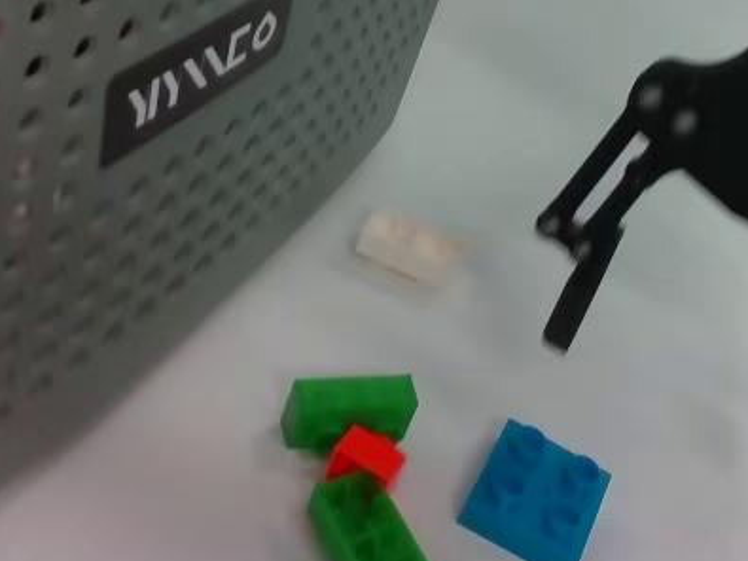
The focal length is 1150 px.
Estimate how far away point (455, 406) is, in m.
0.317
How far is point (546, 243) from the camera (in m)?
0.387
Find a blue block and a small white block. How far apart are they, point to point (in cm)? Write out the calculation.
Blue block: at (536, 499), depth ≈ 28.8 cm
Small white block: at (408, 249), depth ≈ 34.7 cm
Gap in the image plane ≈ 6.8 cm
Depth gap = 34.7 - 28.8 = 5.9 cm
Distance = √(gap in the image plane² + depth gap²) = √(6.8² + 5.9²) = 9.0 cm
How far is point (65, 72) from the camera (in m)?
0.189
